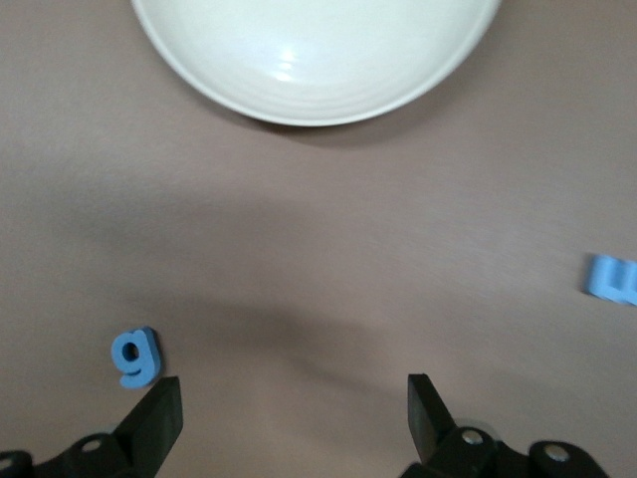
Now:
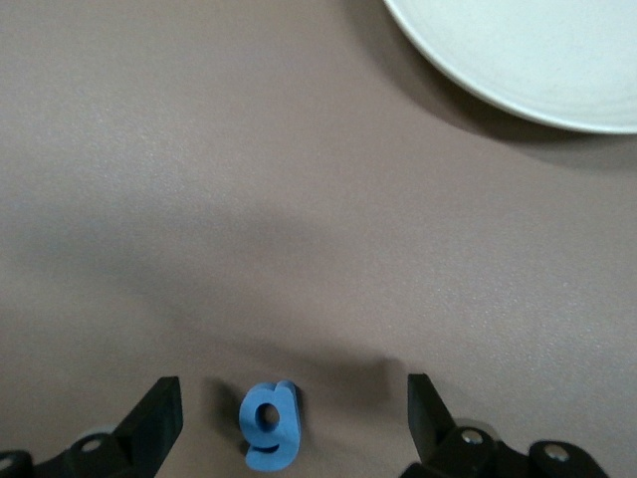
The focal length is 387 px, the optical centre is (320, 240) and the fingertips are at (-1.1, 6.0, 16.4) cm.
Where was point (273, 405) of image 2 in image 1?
[134, 343]
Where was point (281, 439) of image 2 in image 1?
[142, 366]
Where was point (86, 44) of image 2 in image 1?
out of view
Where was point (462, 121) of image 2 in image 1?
[245, 122]
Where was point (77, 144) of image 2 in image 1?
out of view
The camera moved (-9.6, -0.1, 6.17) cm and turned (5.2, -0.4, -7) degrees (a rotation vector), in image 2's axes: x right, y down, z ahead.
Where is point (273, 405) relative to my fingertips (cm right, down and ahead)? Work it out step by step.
In image 1: (134, 343)
Lens distortion: small
Corrected for the turn = (134, 343) rotated by (-5.2, 0.4, 7) degrees = (119, 357)
Disparity in x = 119 - 273 = -154 px
Pixels from centre = 119 - 320 = -201 px
Depth = (focal length × move right - pixels from centre × move ahead) / disparity = (387 × (-9.6) - (-201) × 6.17) / (-154) = (-3715.2 - (-1240.17)) / (-154) = -2475.03 / (-154) = 16.1 cm
Right of the camera = (x - centre x) × depth / focal length = (273 - 320) × 16.1 / 387 = -2.0 cm
Down from the camera = (y - centre y) × depth / focal length = (405 - 240) × 16.1 / 387 = 6.9 cm
From the fingertips = (right, down, depth) - fingertips = (-2.0, 6.9, 16.1) - (-1.1, 6.0, 16.4) = (-0.9, 0.9, -0.3) cm
Between the fingers? yes
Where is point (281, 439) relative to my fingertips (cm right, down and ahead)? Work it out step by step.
In image 1: (142, 366)
Lens distortion: small
Corrected for the turn = (142, 366) rotated by (-5.2, 0.4, 7) degrees = (123, 382)
Disparity in x = 123 - 281 = -158 px
Pixels from centre = 123 - 320 = -197 px
Depth = (focal length × move right - pixels from centre × move ahead) / disparity = (387 × (-9.6) - (-197) × 6.17) / (-158) = (-3715.2 - (-1215.49)) / (-158) = -2499.71 / (-158) = 15.8 cm
Right of the camera = (x - centre x) × depth / focal length = (281 - 320) × 15.8 / 387 = -1.6 cm
Down from the camera = (y - centre y) × depth / focal length = (439 - 240) × 15.8 / 387 = 8.1 cm
From the fingertips = (right, down, depth) - fingertips = (-1.6, 8.1, 15.8) - (-1.1, 6.0, 16.4) = (-0.5, 2.1, -0.6) cm
Between the fingers? no
